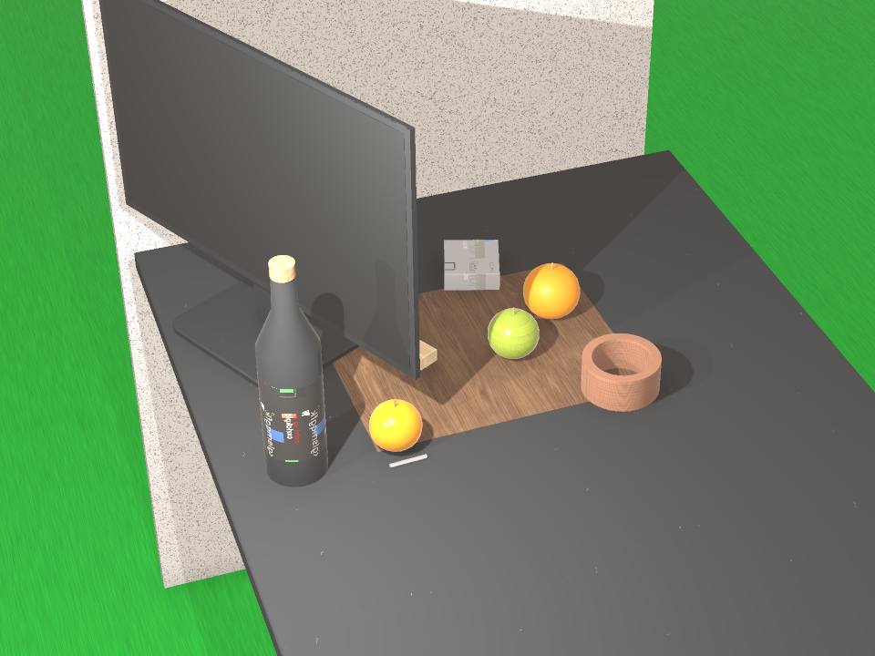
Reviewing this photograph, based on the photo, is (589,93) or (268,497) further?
(589,93)

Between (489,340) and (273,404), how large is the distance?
36.5cm

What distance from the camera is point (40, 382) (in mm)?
3614

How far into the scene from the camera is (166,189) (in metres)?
2.473

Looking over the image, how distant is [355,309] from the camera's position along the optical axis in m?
2.274

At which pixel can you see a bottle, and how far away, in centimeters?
(291, 385), 212.2 centimeters

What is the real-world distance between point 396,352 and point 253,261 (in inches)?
10.40

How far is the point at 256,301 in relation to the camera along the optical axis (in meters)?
2.453

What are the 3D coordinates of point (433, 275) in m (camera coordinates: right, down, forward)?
(-0.006, -0.073, 2.565)

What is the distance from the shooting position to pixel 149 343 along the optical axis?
2.852 meters

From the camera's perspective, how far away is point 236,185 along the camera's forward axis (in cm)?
234.2

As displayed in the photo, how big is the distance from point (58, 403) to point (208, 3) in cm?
123.9

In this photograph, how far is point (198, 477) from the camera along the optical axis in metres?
3.040

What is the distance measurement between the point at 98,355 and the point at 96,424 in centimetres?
21.4

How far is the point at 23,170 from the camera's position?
4242 mm

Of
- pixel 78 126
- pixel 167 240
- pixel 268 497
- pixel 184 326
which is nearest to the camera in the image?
pixel 268 497

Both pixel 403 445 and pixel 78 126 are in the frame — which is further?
pixel 78 126

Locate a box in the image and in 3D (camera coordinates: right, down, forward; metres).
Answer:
[471, 264], at (0.047, -0.087, 2.536)

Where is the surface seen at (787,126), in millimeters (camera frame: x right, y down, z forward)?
(827, -477, 4364)
